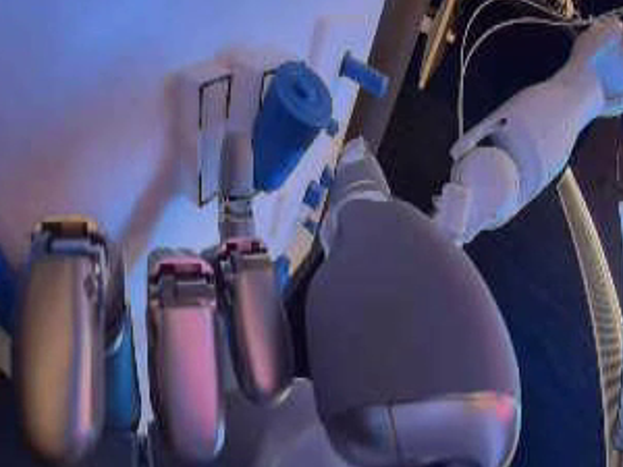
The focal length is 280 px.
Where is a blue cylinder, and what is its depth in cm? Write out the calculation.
Position in the image: (295, 108)
Edge pixels: (258, 115), (312, 142)
Size in the image = sqrt((312 - 258)^2 + (142 - 115)^2) = 60 px
Physical size ≈ 3.0 cm
Distance from the camera = focal length * physical size / size in the image = 280 * 3.0 / 60 = 14.0 cm
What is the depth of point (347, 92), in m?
0.298
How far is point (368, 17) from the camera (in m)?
0.259
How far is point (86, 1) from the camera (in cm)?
6.3
